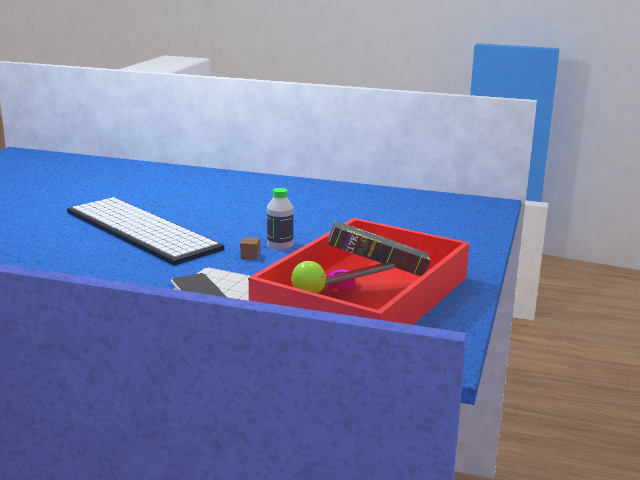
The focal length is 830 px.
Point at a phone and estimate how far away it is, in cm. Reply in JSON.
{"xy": [358, 273], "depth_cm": 151.3}
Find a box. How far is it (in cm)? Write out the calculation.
Pixel: (378, 248)
Opposite edges: (330, 232), (428, 266)
Size in the image = sqrt((428 - 330)**2 + (266 - 232)**2) = 104 px
Actual size ~ 19.6 cm
Distance from the camera = focal length * actual size / size in the image = 830 * 19.6 / 104 = 156.4 cm
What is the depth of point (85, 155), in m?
2.460
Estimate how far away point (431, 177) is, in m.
2.184
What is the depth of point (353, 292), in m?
1.574
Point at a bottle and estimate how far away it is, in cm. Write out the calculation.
Pixel: (280, 220)
Opposite edges: (280, 188), (280, 248)
Size in the image = 248 - 188 = 60 px
Actual size ~ 13.0 cm
Distance from the camera = focal length * actual size / size in the image = 830 * 13.0 / 60 = 179.8 cm
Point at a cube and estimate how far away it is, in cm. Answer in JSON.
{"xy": [250, 248], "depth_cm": 171.8}
